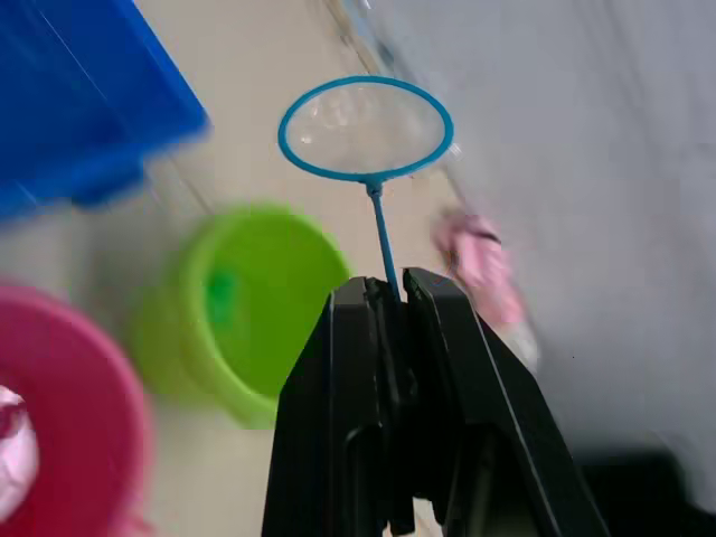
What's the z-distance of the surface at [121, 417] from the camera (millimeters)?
About 177 mm.

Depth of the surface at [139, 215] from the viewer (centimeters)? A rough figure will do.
About 28 cm.

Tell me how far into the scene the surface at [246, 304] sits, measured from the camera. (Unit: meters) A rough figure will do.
About 0.29 m from the camera.

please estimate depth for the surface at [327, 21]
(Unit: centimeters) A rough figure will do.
Somewhere near 56 cm.

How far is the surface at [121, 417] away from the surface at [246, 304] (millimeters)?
roughly 117 mm

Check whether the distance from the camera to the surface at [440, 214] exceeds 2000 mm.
No.

